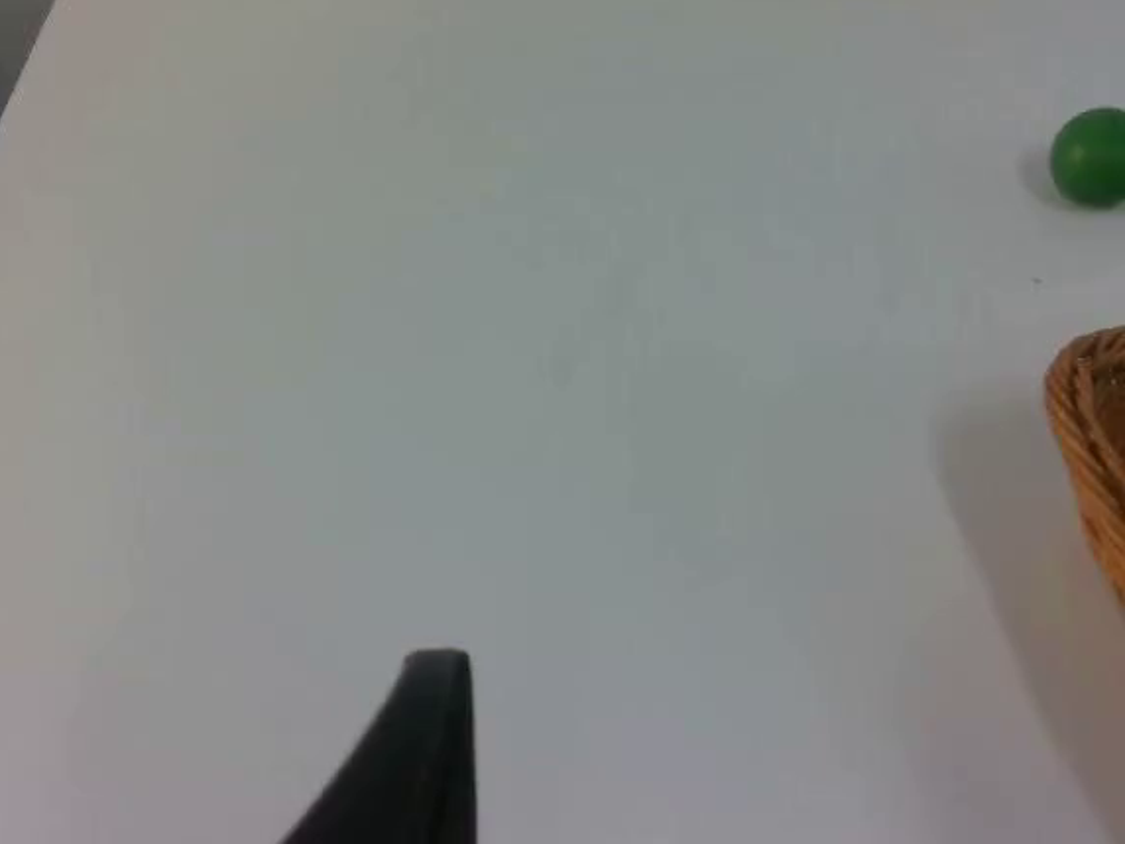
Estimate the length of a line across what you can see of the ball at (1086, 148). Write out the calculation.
True size ~ 4.4 cm
Opposite edges: (1086, 111), (1086, 207)
Size in the image = 207 - 111 = 96 px
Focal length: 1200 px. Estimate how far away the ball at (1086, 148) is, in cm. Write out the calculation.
Distance from the camera = focal length * true size / size in the image = 1200 * 4.4 / 96 = 55.0 cm
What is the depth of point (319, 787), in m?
0.412
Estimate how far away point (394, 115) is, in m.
0.655
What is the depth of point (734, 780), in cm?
40.7
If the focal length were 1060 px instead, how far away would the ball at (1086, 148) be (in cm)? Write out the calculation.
Distance from the camera = focal length * true size / size in the image = 1060 * 4.4 / 96 = 48.6 cm
